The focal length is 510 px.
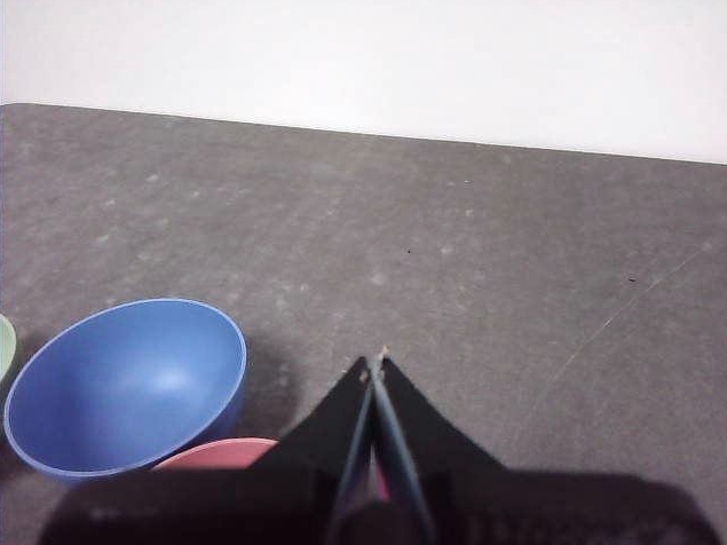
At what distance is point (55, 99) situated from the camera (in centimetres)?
89.8

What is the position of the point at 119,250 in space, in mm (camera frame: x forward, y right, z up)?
(573, -267, 25)

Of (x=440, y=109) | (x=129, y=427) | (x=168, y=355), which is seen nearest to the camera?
(x=129, y=427)

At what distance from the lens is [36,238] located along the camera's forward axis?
59.3 cm

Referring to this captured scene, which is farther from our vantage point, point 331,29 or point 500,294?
point 331,29

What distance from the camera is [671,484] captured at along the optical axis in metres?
0.350

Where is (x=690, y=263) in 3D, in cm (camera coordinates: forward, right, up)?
(53.4, 34.1, 0.9)

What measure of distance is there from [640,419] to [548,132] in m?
0.475

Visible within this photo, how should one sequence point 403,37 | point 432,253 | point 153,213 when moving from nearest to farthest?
point 432,253 < point 153,213 < point 403,37

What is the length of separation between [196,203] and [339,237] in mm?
196

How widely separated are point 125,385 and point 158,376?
24 millimetres

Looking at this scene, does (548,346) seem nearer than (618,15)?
Yes

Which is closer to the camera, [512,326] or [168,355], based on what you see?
[168,355]

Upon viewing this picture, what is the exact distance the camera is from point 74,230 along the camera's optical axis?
60.5cm

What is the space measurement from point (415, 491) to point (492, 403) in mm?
349

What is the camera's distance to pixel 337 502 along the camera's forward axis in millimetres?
79

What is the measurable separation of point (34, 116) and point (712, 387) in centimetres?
101.3

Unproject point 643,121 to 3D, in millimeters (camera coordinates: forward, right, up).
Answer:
(704, 385, 207)

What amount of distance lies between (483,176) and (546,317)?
0.272 m

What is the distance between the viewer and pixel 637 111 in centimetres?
69.8

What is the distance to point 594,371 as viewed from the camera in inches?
16.82

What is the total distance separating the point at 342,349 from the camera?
0.454 metres

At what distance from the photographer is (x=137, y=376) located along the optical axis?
408mm
